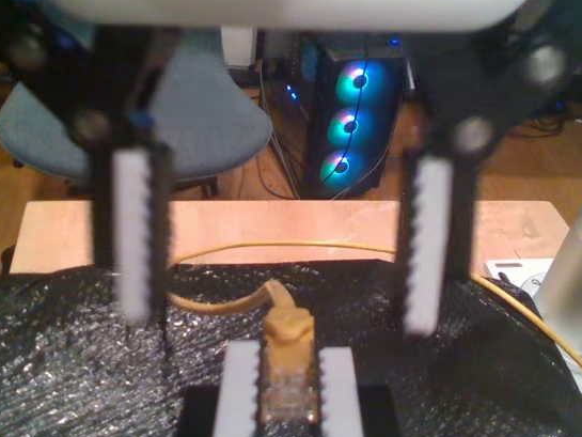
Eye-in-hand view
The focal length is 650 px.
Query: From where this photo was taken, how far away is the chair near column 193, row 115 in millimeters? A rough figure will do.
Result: Approx. 1299 mm
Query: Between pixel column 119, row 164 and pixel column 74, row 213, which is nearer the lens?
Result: Pixel column 119, row 164
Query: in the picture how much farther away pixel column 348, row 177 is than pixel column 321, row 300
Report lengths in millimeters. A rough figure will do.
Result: Approx. 1324 mm
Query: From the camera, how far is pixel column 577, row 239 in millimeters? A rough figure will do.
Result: Approx. 551 mm
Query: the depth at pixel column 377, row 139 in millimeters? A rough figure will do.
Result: Approx. 1773 mm
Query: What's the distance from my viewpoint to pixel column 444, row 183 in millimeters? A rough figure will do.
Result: Approx. 144 mm
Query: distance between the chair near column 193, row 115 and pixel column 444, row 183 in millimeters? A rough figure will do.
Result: Approx. 1194 mm
